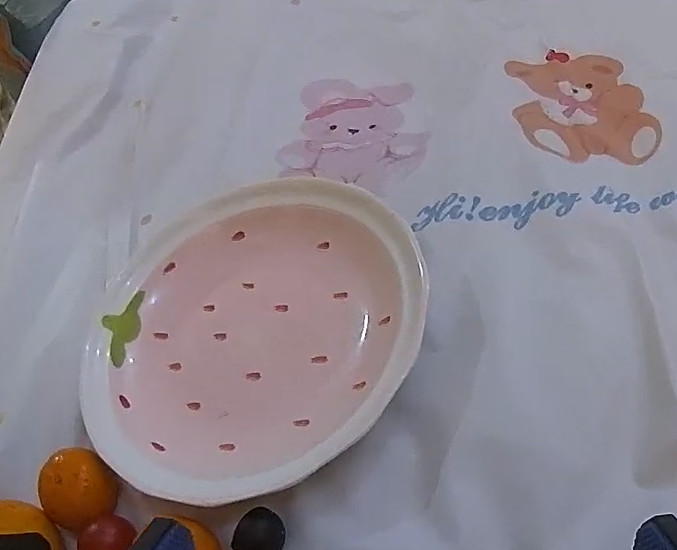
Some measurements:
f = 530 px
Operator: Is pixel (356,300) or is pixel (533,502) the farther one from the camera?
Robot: pixel (356,300)
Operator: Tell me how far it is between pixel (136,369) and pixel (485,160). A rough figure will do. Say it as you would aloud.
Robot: two hundred forty-four millimetres
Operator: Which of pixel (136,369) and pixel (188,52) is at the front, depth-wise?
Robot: pixel (136,369)
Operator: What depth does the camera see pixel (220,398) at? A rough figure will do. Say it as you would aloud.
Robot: two hundred seventy-one millimetres
